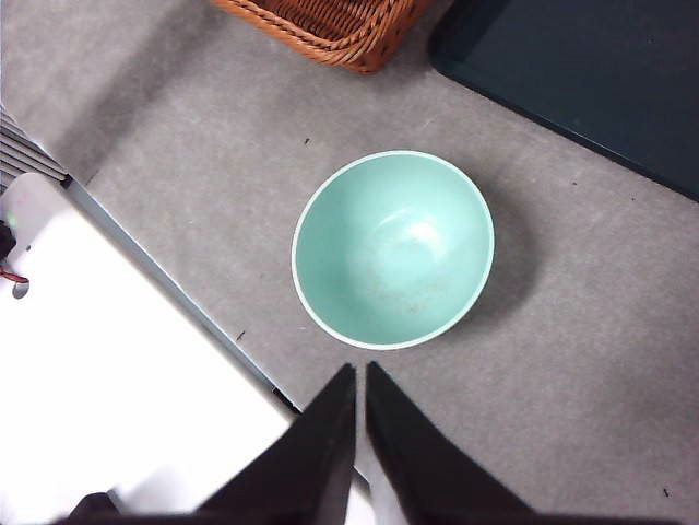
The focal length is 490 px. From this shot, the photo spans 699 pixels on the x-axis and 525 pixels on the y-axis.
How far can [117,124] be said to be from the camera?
0.46 m

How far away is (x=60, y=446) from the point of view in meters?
0.38

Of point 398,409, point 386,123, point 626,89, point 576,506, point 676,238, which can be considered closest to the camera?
point 398,409

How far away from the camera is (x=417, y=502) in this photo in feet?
0.22

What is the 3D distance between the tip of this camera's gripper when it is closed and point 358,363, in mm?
207

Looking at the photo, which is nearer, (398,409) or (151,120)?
(398,409)

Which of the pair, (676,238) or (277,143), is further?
(277,143)

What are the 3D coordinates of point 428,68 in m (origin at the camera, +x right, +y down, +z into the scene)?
(0.053, -0.145, 0.371)

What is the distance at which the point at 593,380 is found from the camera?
0.28 m

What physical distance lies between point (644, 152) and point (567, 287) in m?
0.10

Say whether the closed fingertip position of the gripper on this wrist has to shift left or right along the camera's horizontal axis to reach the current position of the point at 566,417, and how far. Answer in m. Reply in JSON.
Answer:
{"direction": "right", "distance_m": 0.117}

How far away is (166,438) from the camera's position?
35.1 centimetres

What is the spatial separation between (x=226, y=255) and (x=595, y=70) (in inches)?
11.43

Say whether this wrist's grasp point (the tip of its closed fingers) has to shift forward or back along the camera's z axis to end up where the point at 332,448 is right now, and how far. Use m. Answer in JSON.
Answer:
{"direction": "back", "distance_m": 0.041}

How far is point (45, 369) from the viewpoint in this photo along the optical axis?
15.88 inches

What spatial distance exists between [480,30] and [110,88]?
0.34 meters

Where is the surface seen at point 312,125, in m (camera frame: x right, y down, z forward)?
(-0.036, -0.107, 0.390)

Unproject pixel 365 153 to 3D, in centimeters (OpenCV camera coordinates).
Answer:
(0.5, -8.1, 36.9)

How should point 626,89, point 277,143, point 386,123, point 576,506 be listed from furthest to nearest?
point 277,143, point 386,123, point 626,89, point 576,506

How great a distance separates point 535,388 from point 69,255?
38.9 centimetres

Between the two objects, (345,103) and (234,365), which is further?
(345,103)

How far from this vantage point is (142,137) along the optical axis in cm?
44.3

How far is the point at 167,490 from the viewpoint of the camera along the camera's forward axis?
1.114 ft

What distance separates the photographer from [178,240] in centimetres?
39.9

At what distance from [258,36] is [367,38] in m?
0.16

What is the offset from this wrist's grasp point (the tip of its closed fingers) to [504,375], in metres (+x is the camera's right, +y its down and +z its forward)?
(0.086, 0.039, 0.173)

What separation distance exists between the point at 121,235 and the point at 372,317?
0.24 m
